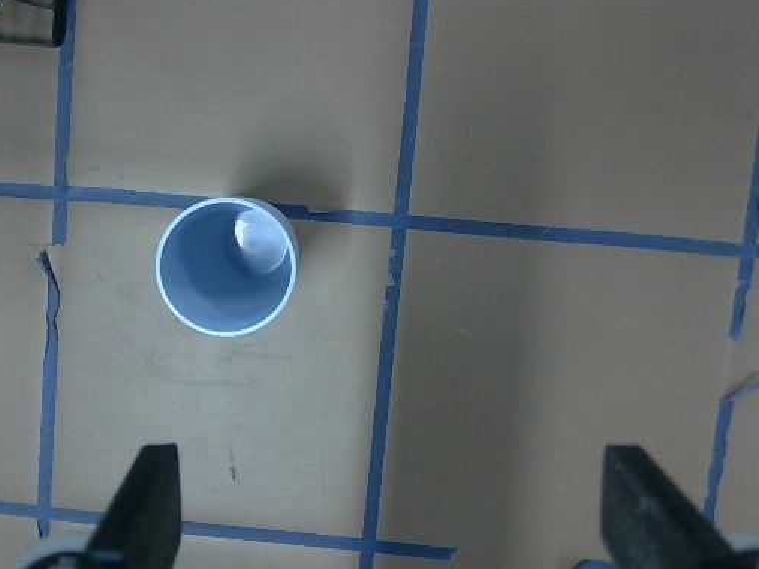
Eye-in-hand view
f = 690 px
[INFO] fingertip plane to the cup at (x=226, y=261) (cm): 32.4
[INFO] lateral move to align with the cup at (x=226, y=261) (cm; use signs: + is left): 8.8
